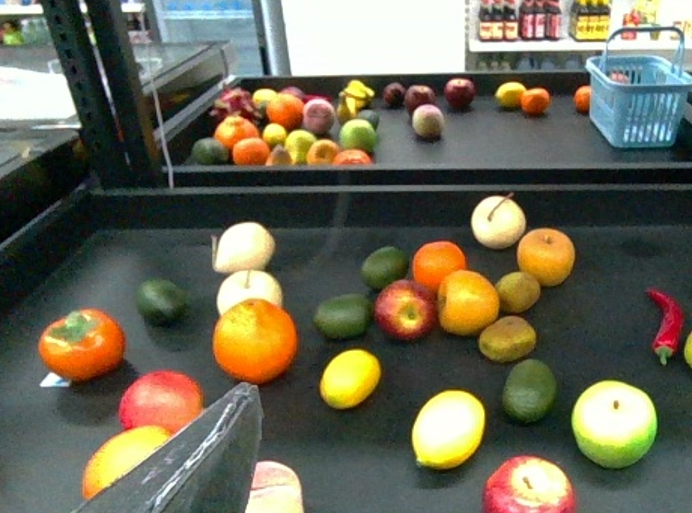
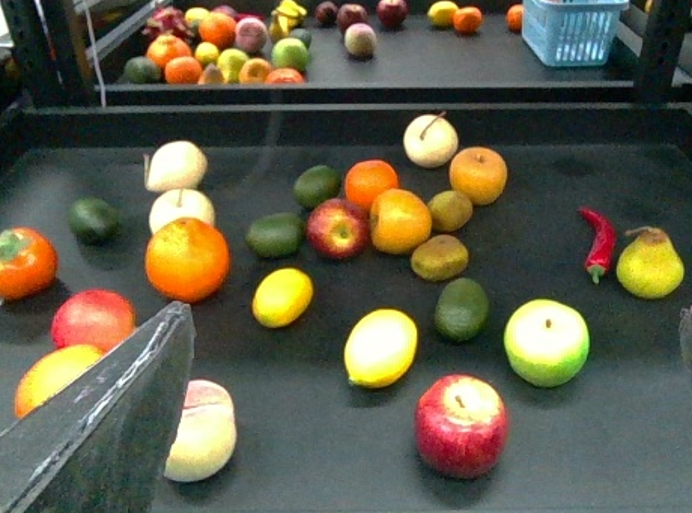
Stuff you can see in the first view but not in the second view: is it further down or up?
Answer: Up
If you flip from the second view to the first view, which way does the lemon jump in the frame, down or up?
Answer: Down
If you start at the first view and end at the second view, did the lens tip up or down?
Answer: Down
